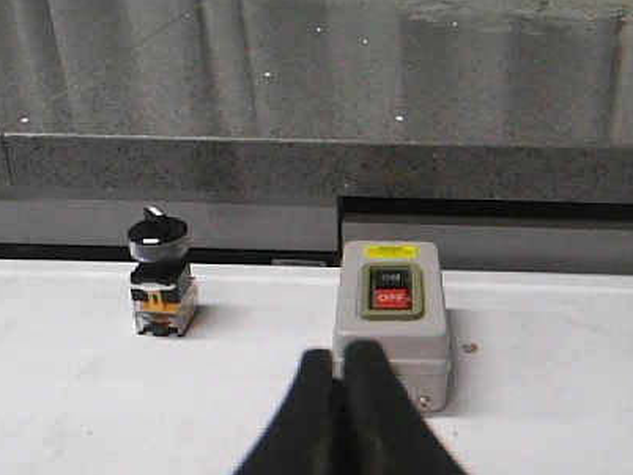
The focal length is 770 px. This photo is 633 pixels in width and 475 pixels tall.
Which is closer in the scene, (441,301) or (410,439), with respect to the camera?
(410,439)

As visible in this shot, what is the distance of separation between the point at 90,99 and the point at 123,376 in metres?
0.244

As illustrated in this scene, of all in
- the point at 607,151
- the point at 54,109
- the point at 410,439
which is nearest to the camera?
the point at 410,439

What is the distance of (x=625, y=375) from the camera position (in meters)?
0.425

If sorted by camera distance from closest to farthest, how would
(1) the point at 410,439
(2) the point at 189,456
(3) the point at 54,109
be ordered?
(1) the point at 410,439 → (2) the point at 189,456 → (3) the point at 54,109

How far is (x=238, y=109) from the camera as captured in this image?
1.844 feet

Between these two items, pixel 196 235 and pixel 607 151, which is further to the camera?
pixel 196 235

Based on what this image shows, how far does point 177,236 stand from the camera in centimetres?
44.9

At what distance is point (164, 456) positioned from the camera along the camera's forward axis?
0.382m

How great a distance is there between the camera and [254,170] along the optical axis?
1.665ft

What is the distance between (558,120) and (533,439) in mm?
238

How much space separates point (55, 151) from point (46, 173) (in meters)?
0.018

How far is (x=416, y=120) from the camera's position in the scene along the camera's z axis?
53.4 centimetres

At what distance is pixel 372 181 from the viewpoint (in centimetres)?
50.2

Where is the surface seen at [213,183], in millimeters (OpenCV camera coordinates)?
(-68, -36, 514)

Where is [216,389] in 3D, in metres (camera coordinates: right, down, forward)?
(-0.054, 0.081, 0.426)

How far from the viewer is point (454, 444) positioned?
1.252ft

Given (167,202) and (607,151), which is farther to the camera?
(167,202)

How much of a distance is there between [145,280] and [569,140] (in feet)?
0.902

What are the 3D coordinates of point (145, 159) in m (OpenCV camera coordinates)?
(-0.112, -0.051, 0.511)

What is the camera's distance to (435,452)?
0.084 metres

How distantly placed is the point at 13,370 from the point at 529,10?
70.7 cm

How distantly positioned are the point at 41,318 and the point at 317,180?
0.192 meters
